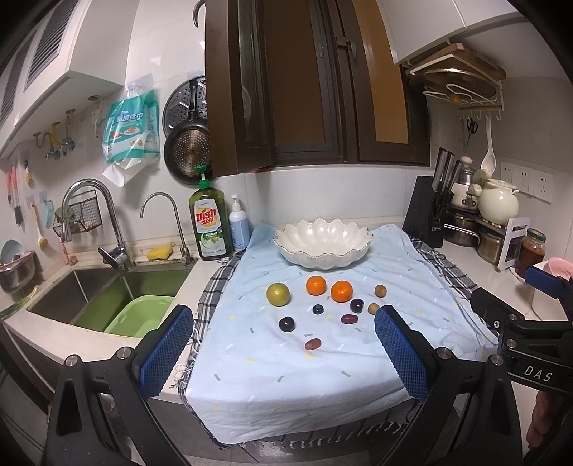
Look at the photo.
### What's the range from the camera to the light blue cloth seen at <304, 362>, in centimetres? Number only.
30.2

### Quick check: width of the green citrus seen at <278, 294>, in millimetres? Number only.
48

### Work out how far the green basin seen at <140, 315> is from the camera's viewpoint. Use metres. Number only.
0.662

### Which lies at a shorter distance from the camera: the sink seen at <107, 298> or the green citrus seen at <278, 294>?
green citrus

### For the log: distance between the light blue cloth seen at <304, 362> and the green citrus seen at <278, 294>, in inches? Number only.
6.3

